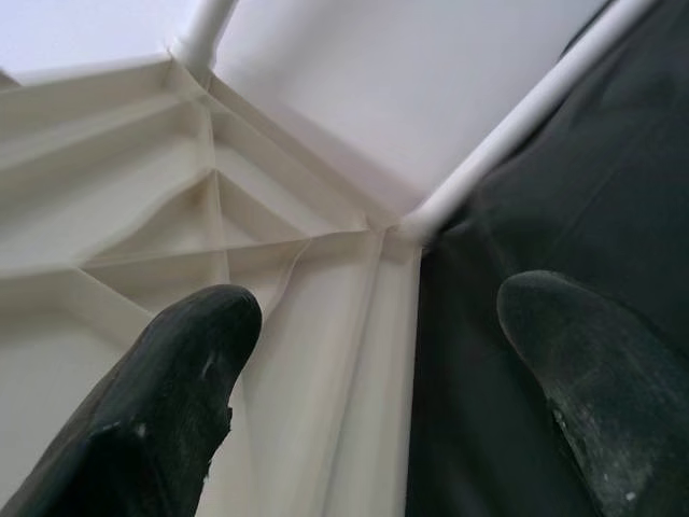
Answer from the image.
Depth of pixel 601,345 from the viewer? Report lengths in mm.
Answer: Pixel 601,345 lies at roughly 71 millimeters from the camera.
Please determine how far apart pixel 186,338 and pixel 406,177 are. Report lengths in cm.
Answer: distance from pixel 186,338 to pixel 406,177 is roughly 49.6 centimeters
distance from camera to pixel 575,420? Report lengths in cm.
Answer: From the viewpoint of this photo, pixel 575,420 is 7.4 centimeters away.
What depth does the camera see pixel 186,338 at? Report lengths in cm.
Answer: Relative to the camera, pixel 186,338 sits at a depth of 7.1 centimeters.
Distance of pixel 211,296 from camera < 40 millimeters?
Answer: No
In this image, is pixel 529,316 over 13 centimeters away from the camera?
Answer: No
